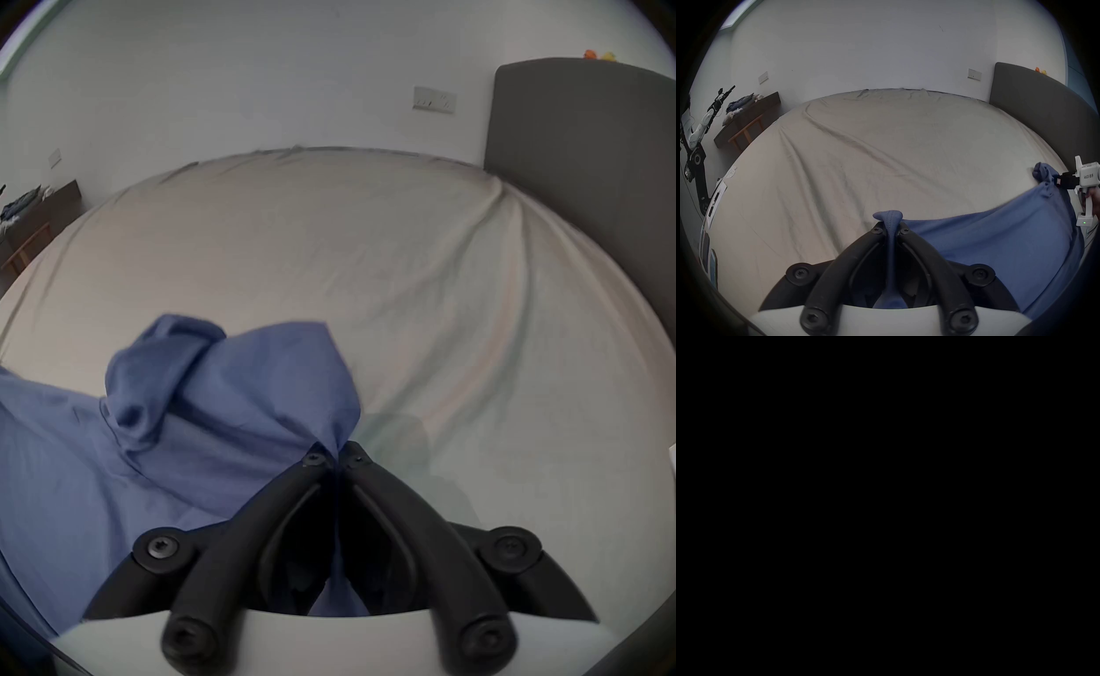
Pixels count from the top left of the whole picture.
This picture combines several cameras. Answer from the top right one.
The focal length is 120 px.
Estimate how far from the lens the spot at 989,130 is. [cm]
The spot at 989,130 sits about 40.2 cm away.
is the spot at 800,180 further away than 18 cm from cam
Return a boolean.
True
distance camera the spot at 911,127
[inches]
Approximately 14.8 in.
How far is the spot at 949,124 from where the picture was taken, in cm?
Its depth is about 40.8 cm.
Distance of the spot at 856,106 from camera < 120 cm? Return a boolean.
True
